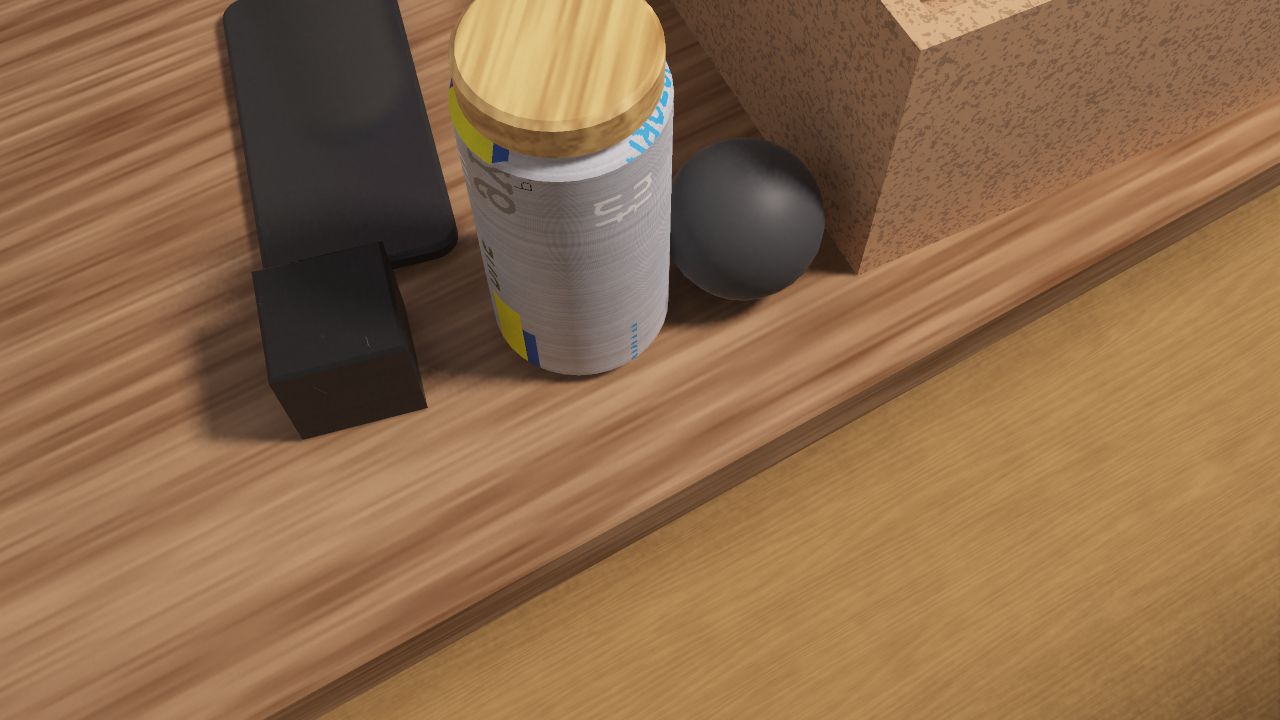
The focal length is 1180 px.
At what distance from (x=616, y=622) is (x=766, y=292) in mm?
958

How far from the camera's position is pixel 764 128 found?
476mm

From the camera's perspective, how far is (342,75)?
0.488 metres

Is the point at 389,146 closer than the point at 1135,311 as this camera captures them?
Yes

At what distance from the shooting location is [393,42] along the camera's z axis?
496 millimetres

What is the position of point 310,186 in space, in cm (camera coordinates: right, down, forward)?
(-12.8, -6.8, 46.0)

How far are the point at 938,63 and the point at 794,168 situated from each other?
69 millimetres

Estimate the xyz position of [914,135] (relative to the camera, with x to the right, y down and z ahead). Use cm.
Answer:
(8.9, -7.2, 38.2)

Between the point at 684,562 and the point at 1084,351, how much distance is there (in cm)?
57.5

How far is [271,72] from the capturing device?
489 mm

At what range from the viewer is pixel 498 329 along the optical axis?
43.8 cm

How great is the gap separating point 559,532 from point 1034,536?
1087mm

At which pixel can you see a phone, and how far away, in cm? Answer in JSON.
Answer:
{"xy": [335, 131], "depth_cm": 47.4}

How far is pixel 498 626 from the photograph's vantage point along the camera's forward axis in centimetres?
131.7

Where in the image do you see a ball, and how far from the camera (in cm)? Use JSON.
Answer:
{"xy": [745, 218], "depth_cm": 39.7}

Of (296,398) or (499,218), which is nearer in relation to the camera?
(499,218)

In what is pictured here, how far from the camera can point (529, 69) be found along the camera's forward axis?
0.317 m

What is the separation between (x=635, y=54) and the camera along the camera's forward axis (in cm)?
31.9
